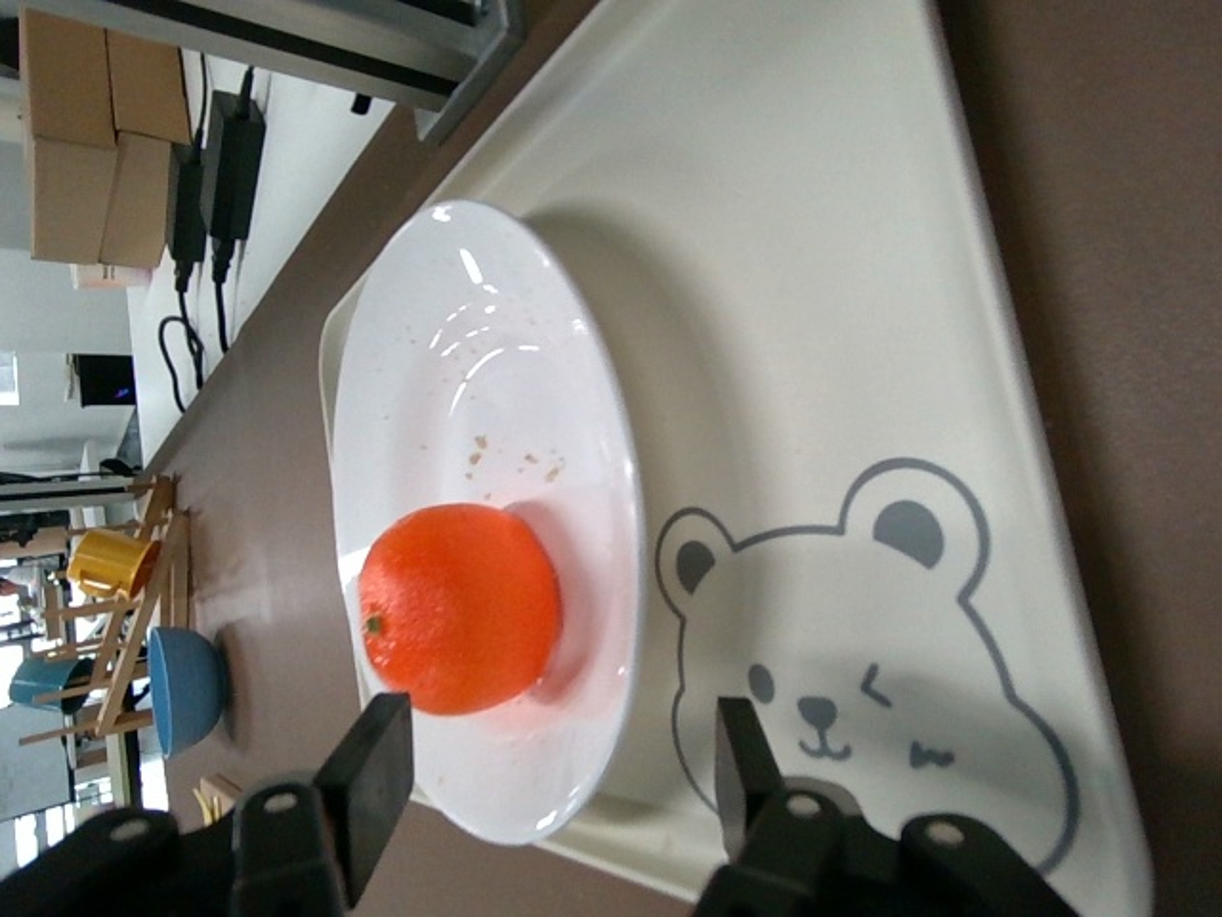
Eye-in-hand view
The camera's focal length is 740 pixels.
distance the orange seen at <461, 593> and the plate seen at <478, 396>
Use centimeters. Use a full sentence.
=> The segment joining the orange seen at <461, 593> and the plate seen at <478, 396> has a length of 10.7 centimeters.
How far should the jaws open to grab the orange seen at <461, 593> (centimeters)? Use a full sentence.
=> The estimated width of the orange seen at <461, 593> is 6.6 centimeters.
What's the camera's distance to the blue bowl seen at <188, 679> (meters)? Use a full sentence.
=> From where the picture was taken, the blue bowl seen at <188, 679> is about 0.725 meters away.
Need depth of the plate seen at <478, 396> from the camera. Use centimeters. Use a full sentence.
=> From where the picture was taken, the plate seen at <478, 396> is about 31.9 centimeters away.
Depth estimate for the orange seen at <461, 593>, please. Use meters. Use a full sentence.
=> In camera coordinates, the orange seen at <461, 593> has a depth of 0.240 meters.
